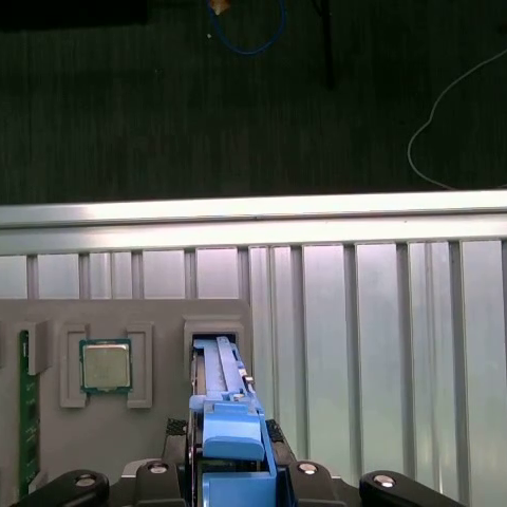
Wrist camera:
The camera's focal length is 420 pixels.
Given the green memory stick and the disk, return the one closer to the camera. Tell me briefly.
Going with the disk.

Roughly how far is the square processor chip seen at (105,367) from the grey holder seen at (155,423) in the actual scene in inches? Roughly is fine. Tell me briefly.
Around 2 in.

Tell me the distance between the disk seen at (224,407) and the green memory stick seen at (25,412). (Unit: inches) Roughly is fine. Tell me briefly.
Estimated: 8 in.

